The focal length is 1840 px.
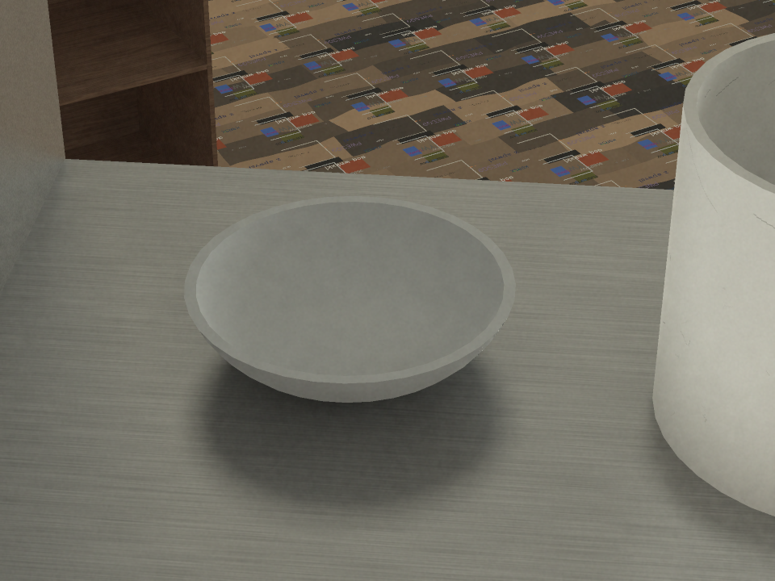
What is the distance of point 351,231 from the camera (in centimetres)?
50.3

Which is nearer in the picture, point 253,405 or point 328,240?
point 253,405

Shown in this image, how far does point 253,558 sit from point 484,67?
102.99 inches

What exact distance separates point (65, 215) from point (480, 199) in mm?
122

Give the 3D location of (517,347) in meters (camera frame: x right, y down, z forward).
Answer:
(0.034, 0.015, 0.482)

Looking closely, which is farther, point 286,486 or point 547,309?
point 547,309

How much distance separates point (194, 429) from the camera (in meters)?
0.45

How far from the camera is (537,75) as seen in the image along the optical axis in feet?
9.73

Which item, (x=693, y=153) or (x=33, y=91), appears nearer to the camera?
(x=693, y=153)

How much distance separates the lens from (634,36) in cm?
308.1

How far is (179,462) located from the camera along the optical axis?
44.3 cm

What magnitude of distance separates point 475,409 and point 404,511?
0.139ft

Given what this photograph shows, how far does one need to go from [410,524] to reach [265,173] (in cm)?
16.3

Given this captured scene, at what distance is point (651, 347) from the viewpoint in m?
0.48

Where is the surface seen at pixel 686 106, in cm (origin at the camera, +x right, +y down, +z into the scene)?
(6.8, -4.2, 41.6)

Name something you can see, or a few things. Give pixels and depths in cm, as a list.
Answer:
- bowl [349,296]: 49.4 cm

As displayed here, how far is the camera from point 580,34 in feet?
10.13

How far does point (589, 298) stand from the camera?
0.50 m
